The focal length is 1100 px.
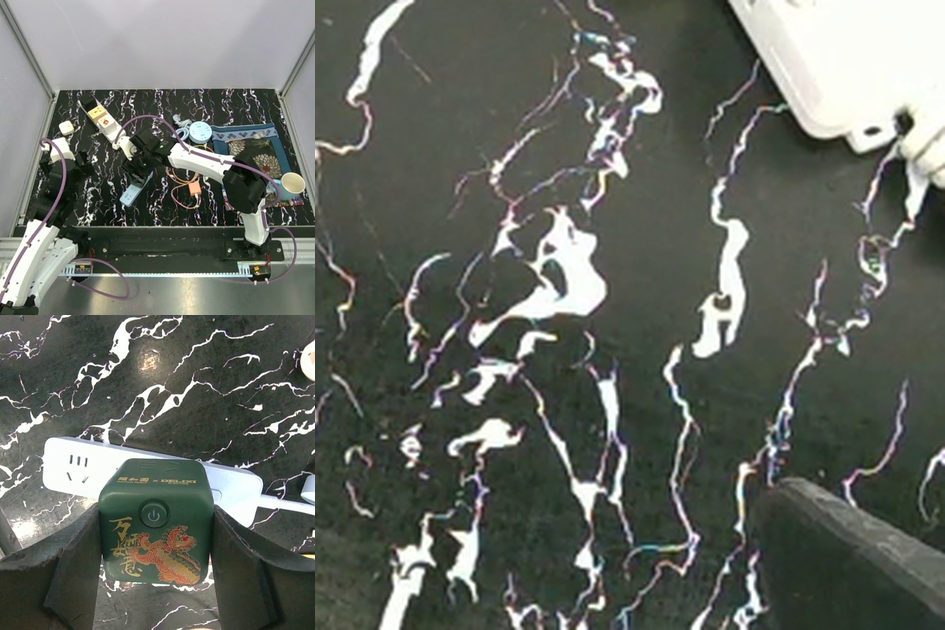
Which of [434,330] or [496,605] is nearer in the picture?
[496,605]

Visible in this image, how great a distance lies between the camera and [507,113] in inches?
15.34

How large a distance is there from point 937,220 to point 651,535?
0.506ft

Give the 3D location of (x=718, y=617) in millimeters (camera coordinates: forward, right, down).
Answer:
(338, 26, 92)

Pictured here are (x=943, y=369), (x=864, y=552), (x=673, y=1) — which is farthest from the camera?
(x=673, y=1)

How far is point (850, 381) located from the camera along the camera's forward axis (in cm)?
37.5

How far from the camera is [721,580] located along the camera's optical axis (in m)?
0.342

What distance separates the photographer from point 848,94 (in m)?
0.387

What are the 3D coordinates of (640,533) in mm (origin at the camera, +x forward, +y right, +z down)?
(343, 2, 68)

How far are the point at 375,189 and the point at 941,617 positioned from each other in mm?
300

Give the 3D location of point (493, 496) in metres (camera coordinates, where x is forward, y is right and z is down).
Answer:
(0.338, -0.043, 0.056)

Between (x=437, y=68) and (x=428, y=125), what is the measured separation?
0.024 metres

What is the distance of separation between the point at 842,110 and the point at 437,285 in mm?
150

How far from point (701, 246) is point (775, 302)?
31mm

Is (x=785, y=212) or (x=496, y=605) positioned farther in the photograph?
(x=785, y=212)

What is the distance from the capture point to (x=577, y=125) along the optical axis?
39.3cm

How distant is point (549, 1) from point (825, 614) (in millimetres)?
324

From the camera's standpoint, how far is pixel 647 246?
1.247 ft

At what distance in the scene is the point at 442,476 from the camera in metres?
0.337

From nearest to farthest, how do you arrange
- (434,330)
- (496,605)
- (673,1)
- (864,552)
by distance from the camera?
(864,552) → (496,605) → (434,330) → (673,1)

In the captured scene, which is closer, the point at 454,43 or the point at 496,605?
the point at 496,605

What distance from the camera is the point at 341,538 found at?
324 millimetres

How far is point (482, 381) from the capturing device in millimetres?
351
